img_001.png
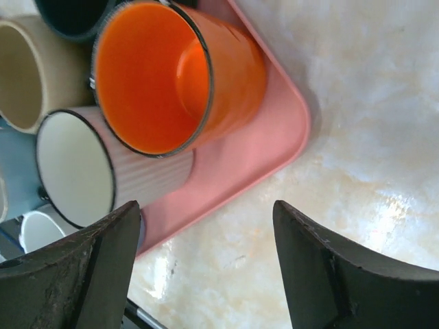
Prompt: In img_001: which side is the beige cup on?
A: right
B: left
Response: B

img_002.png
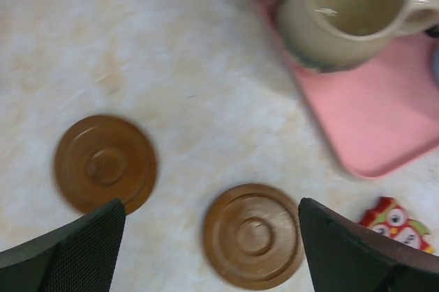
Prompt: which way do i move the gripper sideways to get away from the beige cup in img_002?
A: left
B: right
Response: A

